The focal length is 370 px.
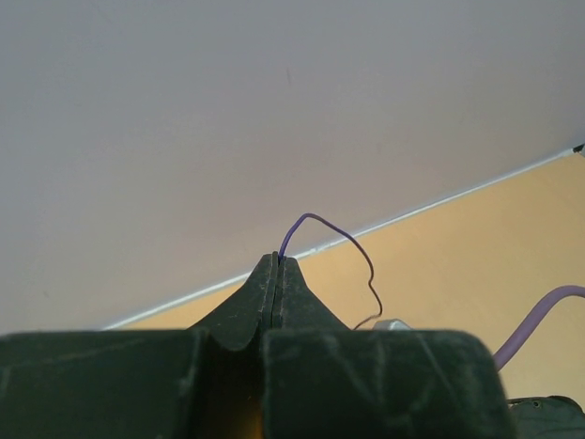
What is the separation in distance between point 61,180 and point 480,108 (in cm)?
56.7

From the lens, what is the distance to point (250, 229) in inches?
22.81

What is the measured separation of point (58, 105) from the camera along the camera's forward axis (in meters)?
0.360

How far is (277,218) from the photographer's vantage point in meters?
0.580

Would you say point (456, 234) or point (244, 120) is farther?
point (456, 234)

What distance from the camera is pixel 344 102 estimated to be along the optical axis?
0.459 meters

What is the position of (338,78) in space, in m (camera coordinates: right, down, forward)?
(0.054, -0.166, 0.432)

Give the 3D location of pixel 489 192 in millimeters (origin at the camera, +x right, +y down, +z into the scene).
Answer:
(359, -50, 663)

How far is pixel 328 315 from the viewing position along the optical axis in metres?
0.086

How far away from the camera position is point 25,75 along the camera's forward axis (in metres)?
0.333

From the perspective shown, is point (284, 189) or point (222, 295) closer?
point (284, 189)

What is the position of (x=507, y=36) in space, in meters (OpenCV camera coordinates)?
(0.271, -0.231, 0.458)

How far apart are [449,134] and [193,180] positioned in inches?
15.12

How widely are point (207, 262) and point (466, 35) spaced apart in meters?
0.486

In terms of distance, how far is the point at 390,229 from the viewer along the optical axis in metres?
0.656

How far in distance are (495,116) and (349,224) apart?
282 millimetres

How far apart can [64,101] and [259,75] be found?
0.196m

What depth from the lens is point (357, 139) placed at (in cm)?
51.0

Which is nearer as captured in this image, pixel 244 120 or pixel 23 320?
pixel 244 120

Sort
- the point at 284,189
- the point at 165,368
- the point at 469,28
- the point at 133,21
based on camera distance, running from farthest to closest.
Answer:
the point at 284,189
the point at 469,28
the point at 133,21
the point at 165,368

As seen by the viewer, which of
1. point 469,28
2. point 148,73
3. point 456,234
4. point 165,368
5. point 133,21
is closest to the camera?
point 165,368

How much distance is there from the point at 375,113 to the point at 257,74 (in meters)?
0.171

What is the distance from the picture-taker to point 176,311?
63.7 centimetres
